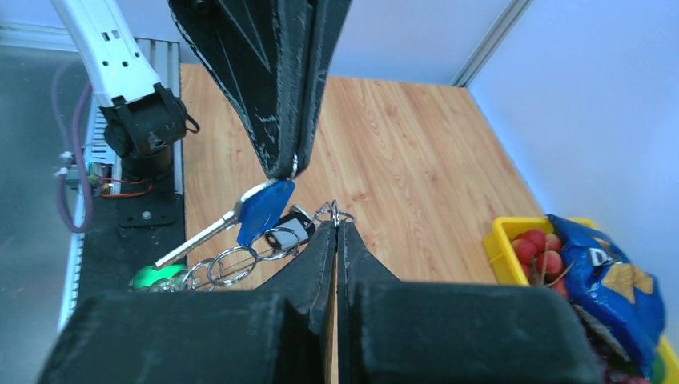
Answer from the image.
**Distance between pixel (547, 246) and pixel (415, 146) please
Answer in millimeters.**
308 millimeters

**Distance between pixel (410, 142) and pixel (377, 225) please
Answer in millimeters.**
234 millimeters

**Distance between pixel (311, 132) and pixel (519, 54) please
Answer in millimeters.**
861 millimeters

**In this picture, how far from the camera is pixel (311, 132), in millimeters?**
121 millimeters

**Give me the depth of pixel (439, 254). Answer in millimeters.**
591 millimeters

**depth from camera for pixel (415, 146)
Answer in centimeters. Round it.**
73 centimeters

